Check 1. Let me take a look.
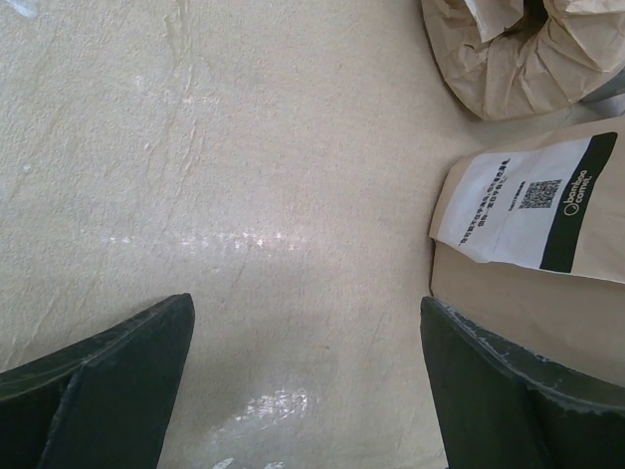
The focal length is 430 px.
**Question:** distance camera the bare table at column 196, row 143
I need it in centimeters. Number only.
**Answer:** 16.2

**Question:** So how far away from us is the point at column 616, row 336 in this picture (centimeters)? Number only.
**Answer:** 14.2

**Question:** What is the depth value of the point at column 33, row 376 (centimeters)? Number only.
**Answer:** 8.1

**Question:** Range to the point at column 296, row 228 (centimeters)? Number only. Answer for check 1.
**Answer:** 18.1

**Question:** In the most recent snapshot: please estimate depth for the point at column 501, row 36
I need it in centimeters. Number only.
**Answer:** 20.3

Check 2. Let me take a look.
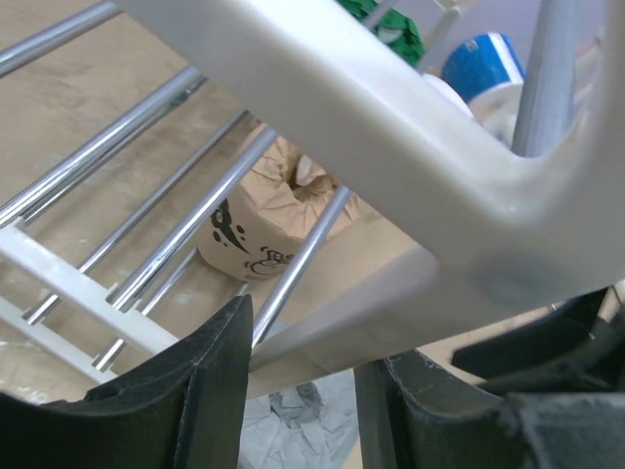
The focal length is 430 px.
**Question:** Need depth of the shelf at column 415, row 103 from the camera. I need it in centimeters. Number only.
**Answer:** 5.9

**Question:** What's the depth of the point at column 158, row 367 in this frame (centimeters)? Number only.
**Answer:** 8.7

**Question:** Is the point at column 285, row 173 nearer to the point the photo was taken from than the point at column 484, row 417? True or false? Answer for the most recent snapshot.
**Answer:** False.

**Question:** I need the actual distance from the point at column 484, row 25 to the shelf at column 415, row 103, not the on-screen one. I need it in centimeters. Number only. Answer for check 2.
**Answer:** 73.5

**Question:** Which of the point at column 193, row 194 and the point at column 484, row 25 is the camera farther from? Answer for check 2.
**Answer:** point at column 484, row 25

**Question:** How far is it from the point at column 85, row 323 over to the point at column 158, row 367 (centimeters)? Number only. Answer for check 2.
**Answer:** 30.5

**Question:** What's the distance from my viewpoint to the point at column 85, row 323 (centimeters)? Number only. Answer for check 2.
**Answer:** 34.8

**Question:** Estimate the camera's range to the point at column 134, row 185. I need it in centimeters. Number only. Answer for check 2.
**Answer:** 41.2

